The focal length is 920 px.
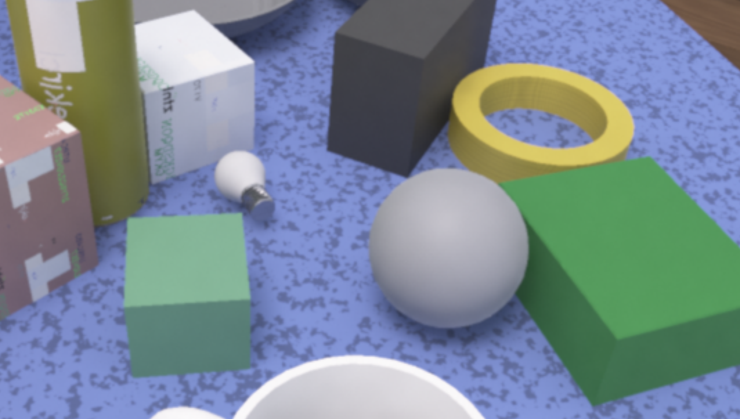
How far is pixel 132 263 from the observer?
0.38 m

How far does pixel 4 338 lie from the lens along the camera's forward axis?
1.323ft

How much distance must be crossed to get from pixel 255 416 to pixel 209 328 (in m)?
0.10

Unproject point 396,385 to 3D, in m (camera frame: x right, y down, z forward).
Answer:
(0.009, 0.057, 0.298)

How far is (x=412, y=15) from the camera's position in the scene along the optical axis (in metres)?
0.50

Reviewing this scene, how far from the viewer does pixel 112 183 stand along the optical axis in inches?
17.54

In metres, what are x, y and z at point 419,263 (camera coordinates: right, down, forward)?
(0.021, 0.023, 0.386)

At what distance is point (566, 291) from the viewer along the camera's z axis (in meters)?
0.40

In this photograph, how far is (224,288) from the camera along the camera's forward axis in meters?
0.38

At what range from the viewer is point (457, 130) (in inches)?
20.82

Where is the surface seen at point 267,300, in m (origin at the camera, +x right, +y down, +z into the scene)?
(-0.048, 0.043, 0.434)

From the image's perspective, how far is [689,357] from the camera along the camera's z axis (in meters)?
0.40

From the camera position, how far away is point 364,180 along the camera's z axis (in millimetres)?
512
